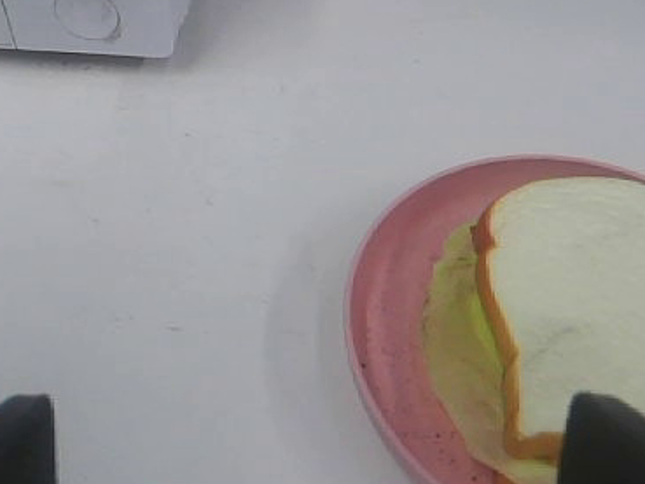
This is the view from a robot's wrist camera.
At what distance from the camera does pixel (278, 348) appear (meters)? 0.411
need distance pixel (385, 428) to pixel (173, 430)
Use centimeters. 9.3
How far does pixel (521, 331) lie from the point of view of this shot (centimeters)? 35.9
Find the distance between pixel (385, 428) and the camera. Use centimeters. 36.8
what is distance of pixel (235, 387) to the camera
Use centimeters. 39.8
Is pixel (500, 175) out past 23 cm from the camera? yes
